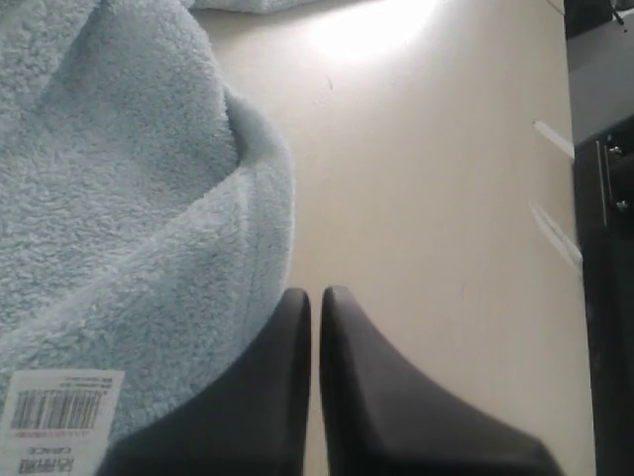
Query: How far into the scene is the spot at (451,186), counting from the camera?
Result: Maybe 331 millimetres.
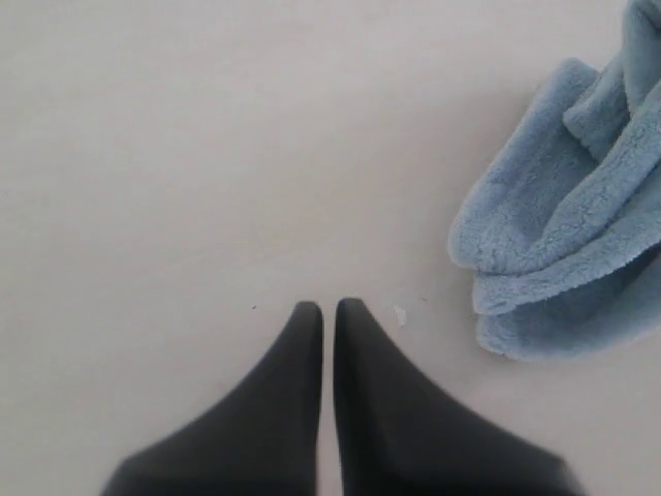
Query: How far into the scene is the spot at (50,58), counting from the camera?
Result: Maybe 319 millimetres.
